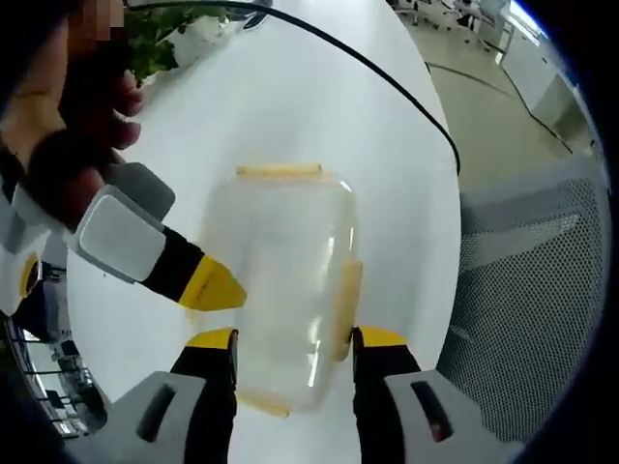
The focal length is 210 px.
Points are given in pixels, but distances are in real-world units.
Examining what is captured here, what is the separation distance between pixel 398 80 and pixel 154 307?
486 mm

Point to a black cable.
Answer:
[387, 76]

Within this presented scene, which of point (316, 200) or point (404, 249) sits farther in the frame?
point (316, 200)

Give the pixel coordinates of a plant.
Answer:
(163, 43)

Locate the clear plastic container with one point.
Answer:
[285,275]

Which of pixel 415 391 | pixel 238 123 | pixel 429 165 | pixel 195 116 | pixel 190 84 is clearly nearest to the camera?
pixel 415 391

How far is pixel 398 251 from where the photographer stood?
6.95 inches

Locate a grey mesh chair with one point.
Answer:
[528, 290]

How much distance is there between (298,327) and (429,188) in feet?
0.624

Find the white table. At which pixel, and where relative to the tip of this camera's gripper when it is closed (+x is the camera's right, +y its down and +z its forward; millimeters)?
(319,107), offset (20, -207, 97)

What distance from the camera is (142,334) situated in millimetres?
236

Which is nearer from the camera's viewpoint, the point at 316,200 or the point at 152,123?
the point at 316,200

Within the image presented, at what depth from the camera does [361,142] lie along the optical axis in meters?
0.201

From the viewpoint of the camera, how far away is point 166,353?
0.218 m

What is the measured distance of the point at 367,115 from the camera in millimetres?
205

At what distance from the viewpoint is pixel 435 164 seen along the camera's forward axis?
7.08 inches

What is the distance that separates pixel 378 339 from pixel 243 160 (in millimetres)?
230

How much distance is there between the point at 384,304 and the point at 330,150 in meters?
0.166

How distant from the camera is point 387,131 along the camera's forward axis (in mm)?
197

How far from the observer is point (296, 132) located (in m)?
0.221

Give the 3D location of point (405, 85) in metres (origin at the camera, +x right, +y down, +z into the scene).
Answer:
(0.138, -0.203, 0.201)

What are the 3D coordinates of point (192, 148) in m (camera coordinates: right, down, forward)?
(-0.172, -0.130, 0.261)
